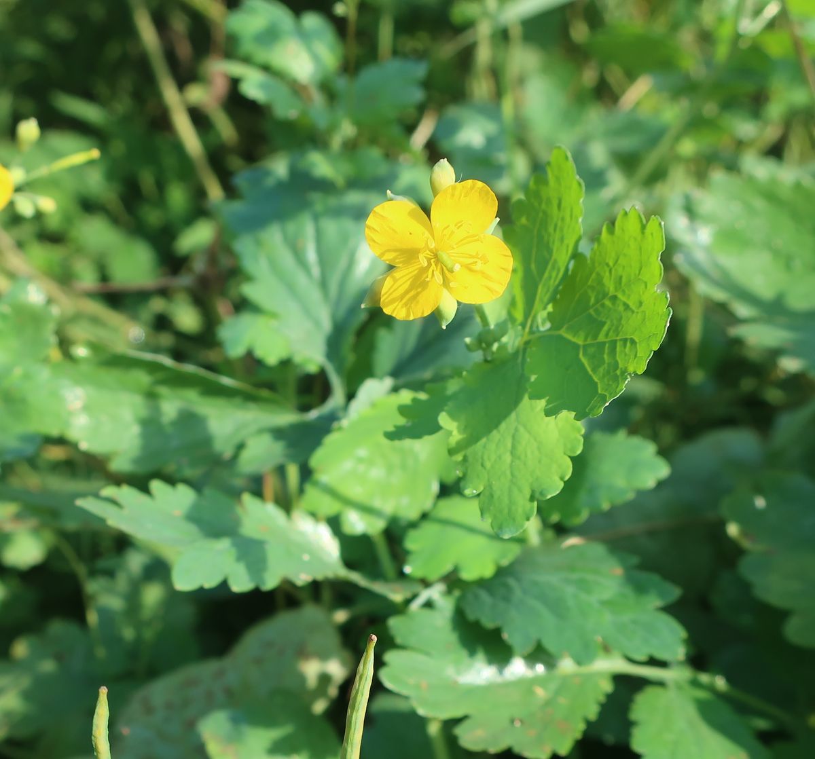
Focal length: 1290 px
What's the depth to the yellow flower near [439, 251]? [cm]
20.1 centimeters
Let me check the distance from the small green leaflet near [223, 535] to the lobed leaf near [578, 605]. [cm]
6.4 centimeters
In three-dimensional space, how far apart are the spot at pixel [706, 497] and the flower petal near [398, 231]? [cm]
12.4 centimeters
